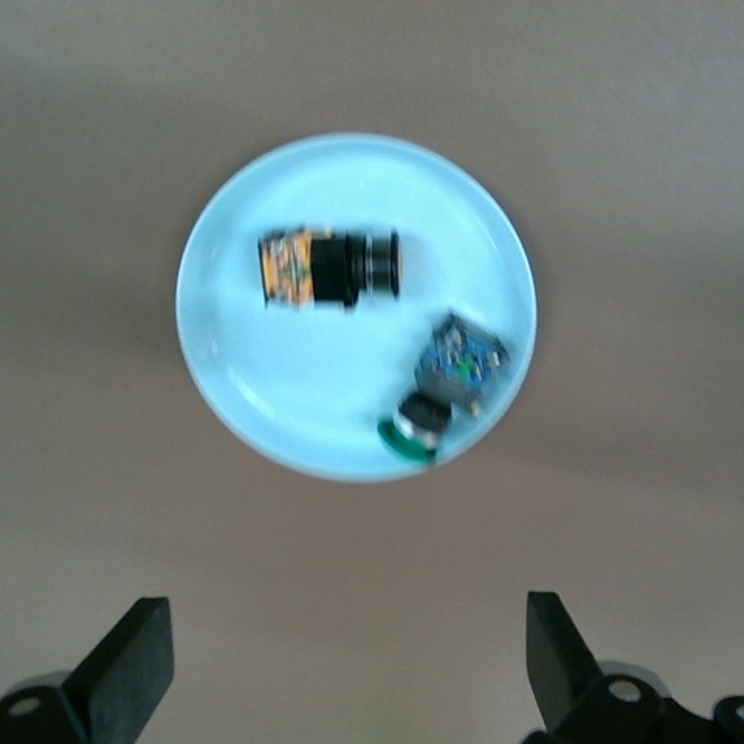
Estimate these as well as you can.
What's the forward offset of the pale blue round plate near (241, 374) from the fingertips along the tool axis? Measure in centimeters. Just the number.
18.3
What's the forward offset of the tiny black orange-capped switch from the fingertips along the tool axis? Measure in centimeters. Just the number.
13.2
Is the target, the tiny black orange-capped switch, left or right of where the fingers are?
left
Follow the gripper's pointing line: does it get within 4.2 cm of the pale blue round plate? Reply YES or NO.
NO
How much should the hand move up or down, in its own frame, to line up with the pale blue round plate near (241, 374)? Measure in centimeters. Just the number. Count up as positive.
4.9
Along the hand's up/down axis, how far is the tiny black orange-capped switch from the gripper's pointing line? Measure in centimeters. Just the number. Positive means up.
10.3
